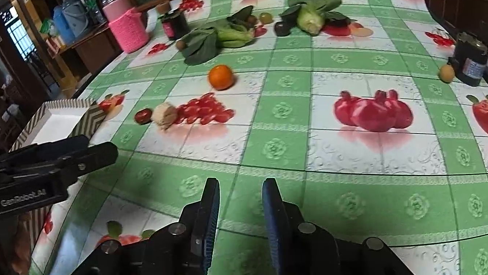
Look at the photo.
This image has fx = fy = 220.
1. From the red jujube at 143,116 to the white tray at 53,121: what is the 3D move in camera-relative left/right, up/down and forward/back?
Left 273 millimetres / down 1 millimetre / forward 91 millimetres.
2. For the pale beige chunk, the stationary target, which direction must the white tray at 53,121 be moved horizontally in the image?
Right.
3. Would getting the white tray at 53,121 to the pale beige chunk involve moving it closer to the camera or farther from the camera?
Closer.
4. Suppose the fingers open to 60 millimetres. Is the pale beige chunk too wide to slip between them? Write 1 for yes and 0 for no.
0
